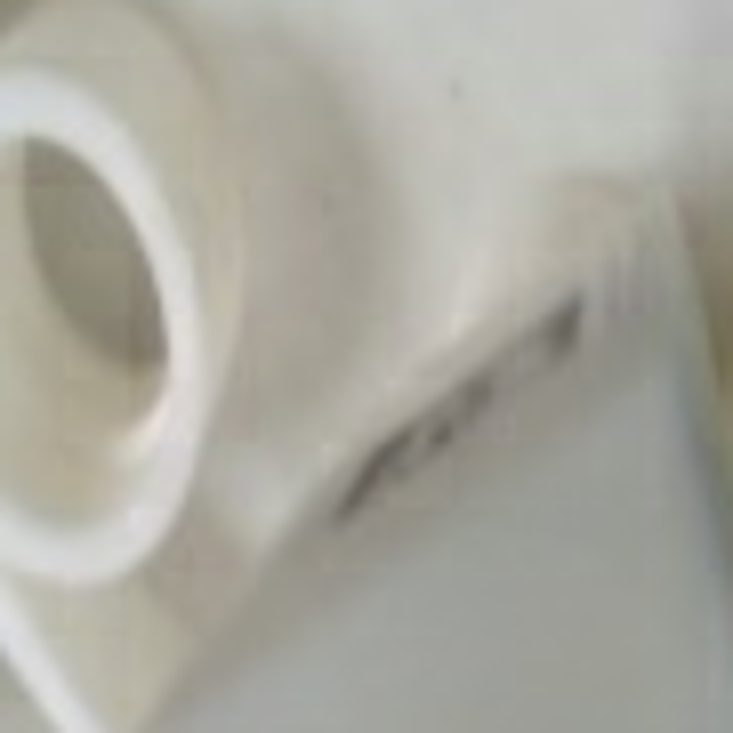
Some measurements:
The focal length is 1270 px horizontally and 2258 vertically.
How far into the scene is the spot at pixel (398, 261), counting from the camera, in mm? 159
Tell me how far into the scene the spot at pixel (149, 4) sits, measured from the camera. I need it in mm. 156
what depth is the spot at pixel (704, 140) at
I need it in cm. 14.2
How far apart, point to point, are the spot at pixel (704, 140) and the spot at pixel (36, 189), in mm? 79
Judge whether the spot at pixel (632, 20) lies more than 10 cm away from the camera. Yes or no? yes
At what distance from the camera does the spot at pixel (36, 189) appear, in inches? 6.3
